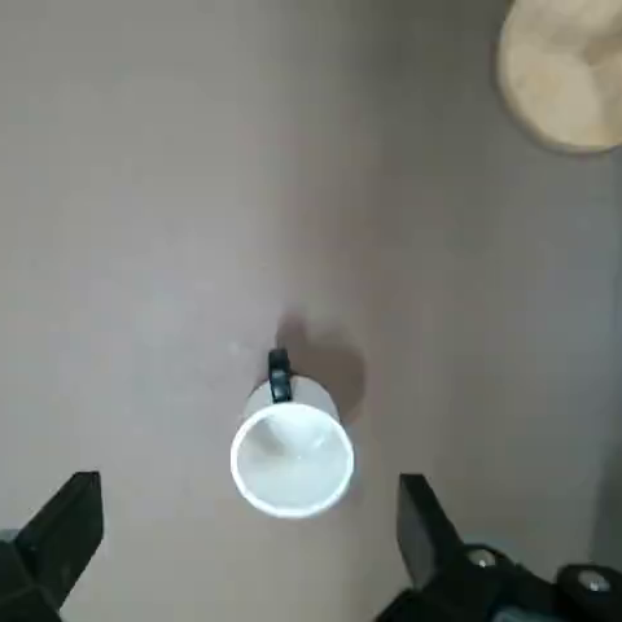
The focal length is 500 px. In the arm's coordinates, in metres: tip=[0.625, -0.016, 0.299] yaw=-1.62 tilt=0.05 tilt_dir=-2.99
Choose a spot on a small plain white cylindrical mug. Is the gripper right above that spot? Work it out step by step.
Small plain white cylindrical mug: at (293, 454)
Where the gripper would land: (272, 315)
Gap right in the image ≈ 0.019 m
Gap up in the image ≈ -0.132 m
Image right, in the arm's axes = (cos(yaw), sin(yaw)) = (cos(-1.62), sin(-1.62)) = (-0.049, -0.999)
Image up, in the arm's axes = (-sin(yaw), cos(yaw)) = (0.999, -0.049)
Move = gap right · image right + gap up · image up = 0.019 · (-0.049, -0.999) + (-0.132) · (0.999, -0.049) = (-0.133, -0.013) m
Target = tip + move = (0.625, -0.016) + (-0.133, -0.013) = (0.492, -0.029) m
Distance to move = √((-0.133)² + (-0.013)²) = 0.134 m
Lined up (within 0.02 m)? 0.134 ≥ 0.02, so no
